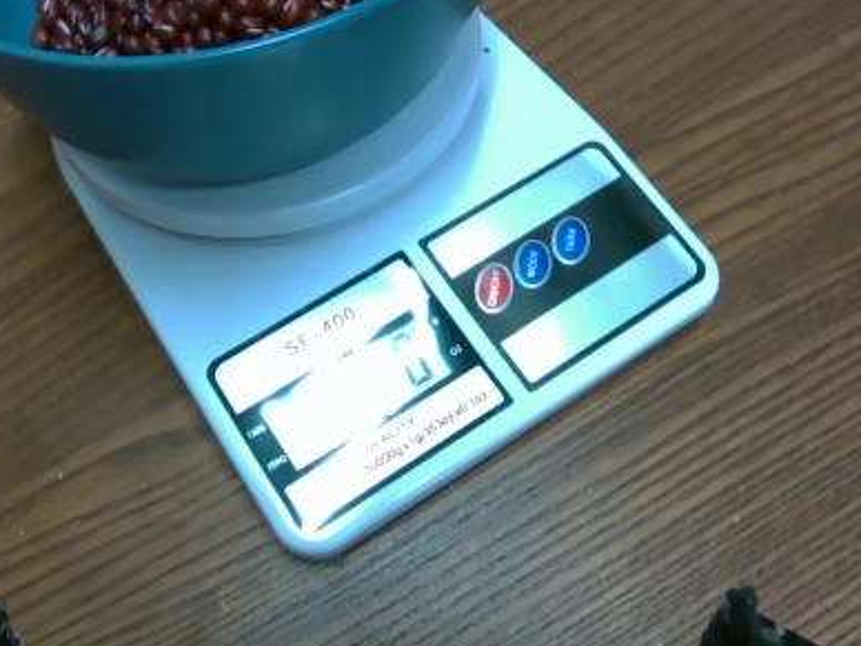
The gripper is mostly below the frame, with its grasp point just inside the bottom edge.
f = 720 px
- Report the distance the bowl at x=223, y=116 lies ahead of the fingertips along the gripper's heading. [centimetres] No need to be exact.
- 10 cm.
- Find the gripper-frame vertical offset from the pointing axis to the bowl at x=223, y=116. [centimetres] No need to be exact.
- 6 cm up.
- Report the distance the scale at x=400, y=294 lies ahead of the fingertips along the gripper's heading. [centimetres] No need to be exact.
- 13 cm.
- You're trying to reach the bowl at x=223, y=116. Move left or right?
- Left.
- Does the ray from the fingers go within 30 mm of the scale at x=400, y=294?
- Yes.
